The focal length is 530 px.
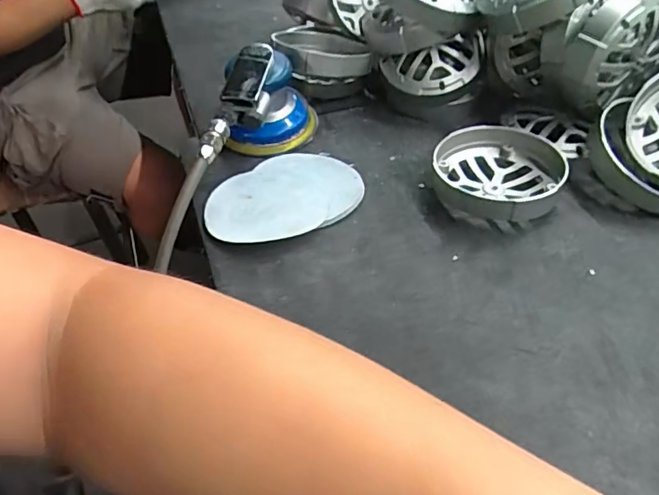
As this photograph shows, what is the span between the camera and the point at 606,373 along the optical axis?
37.6cm

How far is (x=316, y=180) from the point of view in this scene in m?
0.540

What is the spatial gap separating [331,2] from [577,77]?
311 mm

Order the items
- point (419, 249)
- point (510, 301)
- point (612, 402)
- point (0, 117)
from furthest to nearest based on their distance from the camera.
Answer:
1. point (0, 117)
2. point (419, 249)
3. point (510, 301)
4. point (612, 402)

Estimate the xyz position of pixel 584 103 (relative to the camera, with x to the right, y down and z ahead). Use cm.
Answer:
(25.2, -14.3, 52.4)

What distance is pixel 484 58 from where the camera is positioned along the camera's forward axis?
597 mm

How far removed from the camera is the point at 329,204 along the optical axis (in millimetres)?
509

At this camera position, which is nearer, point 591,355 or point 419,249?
point 591,355

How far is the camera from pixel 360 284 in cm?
44.8

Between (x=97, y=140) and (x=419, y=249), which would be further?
(x=97, y=140)

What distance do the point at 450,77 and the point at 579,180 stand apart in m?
0.175

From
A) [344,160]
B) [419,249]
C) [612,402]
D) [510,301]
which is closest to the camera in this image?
[612,402]

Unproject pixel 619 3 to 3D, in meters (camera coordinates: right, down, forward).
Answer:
(0.263, -0.221, 0.481)

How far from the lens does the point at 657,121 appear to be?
519mm

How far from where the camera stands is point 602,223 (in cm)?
49.3

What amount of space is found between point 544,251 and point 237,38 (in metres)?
0.553

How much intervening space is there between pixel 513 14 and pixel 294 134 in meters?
0.251

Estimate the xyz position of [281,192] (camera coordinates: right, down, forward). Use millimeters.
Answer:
(-48, -55, 530)

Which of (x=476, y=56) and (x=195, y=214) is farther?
(x=476, y=56)

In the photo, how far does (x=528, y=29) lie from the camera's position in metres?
0.526

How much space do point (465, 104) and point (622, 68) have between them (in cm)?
17.2

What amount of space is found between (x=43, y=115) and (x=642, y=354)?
0.892 m

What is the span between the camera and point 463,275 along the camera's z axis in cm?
44.7
